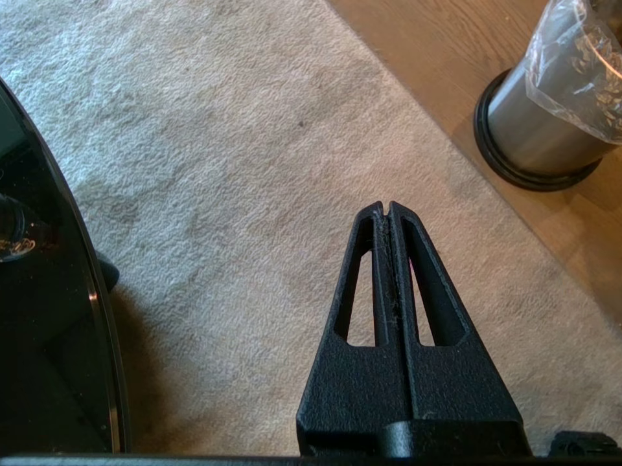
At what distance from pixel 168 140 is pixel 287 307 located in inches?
13.94

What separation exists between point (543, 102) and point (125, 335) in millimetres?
674

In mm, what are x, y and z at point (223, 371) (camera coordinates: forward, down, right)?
(671, 218, -135)

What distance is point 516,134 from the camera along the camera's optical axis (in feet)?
2.06

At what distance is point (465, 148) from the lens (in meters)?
0.72

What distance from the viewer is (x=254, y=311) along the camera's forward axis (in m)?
0.69

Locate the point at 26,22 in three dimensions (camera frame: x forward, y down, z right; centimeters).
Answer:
(82.0, -38.2, -51.2)

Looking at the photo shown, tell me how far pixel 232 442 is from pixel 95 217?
0.43m

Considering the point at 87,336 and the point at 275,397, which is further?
the point at 275,397

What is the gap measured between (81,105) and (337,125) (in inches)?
17.67

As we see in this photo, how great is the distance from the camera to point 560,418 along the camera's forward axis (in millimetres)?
620

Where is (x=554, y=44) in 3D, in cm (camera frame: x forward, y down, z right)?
(43.3, -20.2, 26.0)

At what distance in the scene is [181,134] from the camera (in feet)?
2.47

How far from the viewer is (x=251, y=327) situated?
0.68m

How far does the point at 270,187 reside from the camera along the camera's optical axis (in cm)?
72.4

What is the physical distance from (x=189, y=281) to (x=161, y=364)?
13.4 centimetres

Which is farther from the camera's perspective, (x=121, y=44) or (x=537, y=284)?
(x=121, y=44)

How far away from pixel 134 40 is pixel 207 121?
0.695 feet

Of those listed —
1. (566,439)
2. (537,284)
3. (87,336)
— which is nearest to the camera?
(87,336)

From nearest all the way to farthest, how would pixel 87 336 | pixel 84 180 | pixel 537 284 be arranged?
pixel 87 336, pixel 537 284, pixel 84 180

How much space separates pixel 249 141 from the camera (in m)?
0.74

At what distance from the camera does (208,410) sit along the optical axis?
0.66m

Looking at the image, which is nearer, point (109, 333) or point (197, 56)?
point (109, 333)
